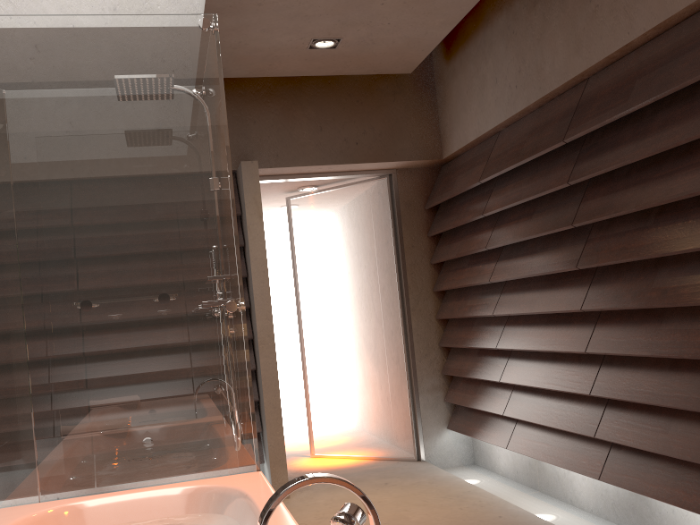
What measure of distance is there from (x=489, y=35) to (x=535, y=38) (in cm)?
56

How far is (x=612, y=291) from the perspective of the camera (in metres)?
3.32

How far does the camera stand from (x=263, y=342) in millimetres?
4647

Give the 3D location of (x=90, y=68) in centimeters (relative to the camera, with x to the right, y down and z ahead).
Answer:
(-93, -69, 288)

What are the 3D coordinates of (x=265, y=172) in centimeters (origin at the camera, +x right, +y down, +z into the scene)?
(-54, -58, 512)

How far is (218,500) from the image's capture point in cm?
265

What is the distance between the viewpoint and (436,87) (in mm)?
5283

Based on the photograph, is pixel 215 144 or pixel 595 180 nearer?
pixel 215 144

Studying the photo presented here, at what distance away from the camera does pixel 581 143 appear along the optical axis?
3.61 metres

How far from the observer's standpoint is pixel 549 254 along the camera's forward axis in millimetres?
3867

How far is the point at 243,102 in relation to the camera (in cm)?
500

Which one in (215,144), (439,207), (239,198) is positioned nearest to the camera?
(215,144)

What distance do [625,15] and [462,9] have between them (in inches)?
40.4

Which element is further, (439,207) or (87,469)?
(439,207)

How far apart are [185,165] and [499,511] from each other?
2272 millimetres

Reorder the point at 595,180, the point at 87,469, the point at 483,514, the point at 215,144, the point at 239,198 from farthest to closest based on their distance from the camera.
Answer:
1. the point at 239,198
2. the point at 483,514
3. the point at 595,180
4. the point at 215,144
5. the point at 87,469

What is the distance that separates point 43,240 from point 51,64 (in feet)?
2.05

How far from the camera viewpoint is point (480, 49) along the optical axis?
4.56 meters

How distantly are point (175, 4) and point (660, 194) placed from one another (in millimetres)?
2422

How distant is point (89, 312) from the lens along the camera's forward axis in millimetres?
2803

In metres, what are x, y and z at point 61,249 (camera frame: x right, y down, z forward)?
(-1.01, -0.04, 2.80)

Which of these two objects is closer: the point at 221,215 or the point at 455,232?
the point at 221,215

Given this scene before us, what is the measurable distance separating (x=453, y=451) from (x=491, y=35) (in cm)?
272
